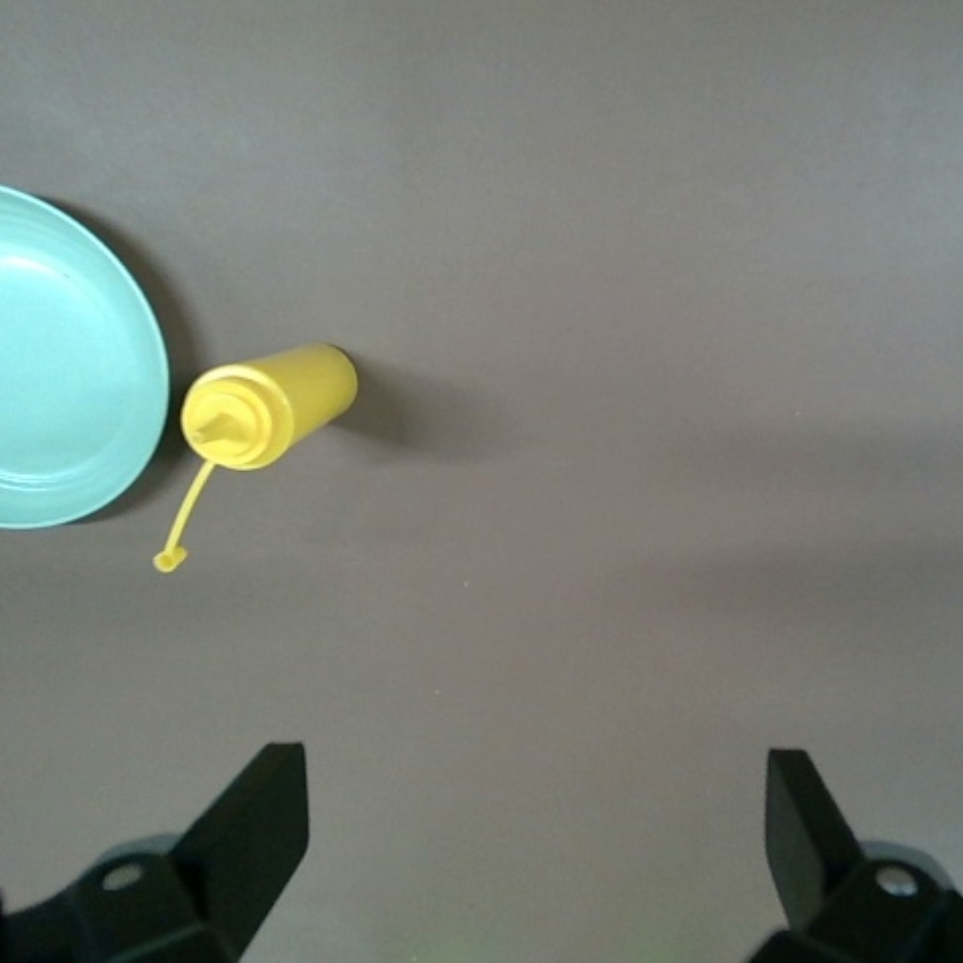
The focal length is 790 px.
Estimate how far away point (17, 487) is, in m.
0.477
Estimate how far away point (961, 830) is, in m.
0.595
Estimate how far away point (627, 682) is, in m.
0.546
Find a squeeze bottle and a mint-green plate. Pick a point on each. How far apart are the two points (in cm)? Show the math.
Squeeze bottle: pixel (272, 402), depth: about 35.0 cm
Mint-green plate: pixel (33, 355), depth: about 46.3 cm
Offset across the image: about 19.4 cm
Depth offset = 46.3 - 35.0 = 11.3 cm
Straight-line distance = sqrt(offset across the image^2 + depth offset^2) = sqrt(19.4^2 + 11.3^2) = 22.5 cm
